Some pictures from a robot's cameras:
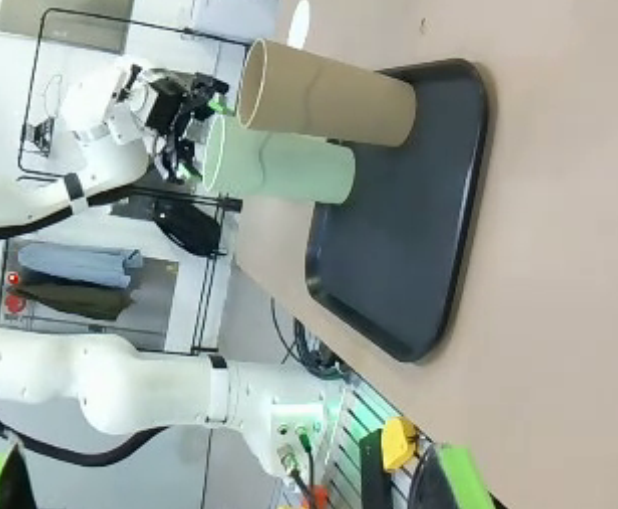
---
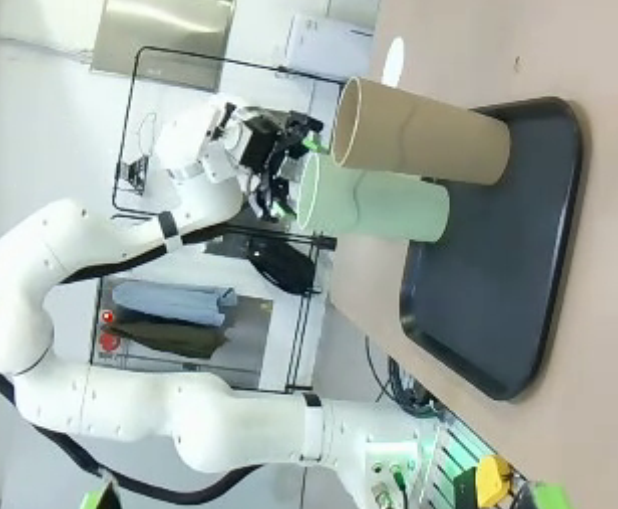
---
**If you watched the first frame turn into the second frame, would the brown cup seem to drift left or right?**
Right.

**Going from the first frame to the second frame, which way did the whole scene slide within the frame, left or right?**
Right.

